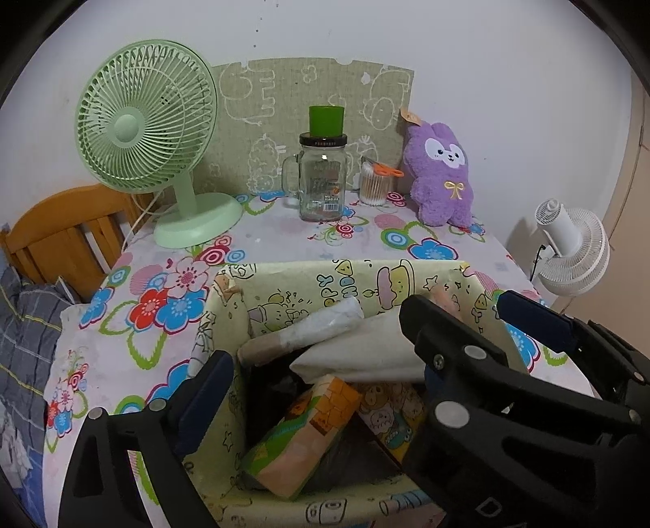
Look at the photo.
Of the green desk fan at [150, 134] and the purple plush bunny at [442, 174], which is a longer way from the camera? The purple plush bunny is farther.
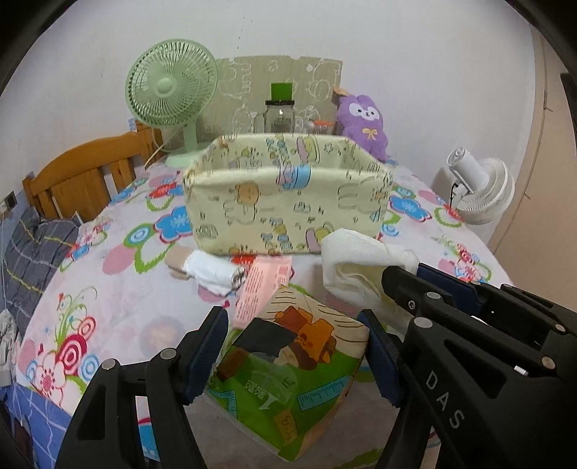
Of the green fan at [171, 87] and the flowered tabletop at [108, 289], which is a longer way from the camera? The green fan is farther.
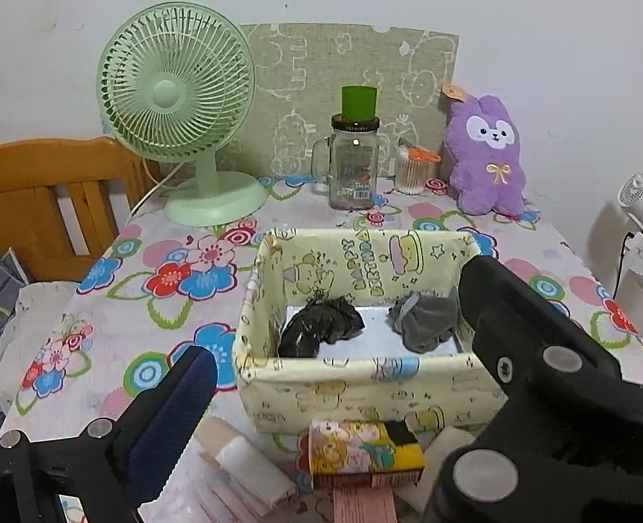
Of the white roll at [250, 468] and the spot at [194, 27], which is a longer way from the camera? The spot at [194, 27] is farther.
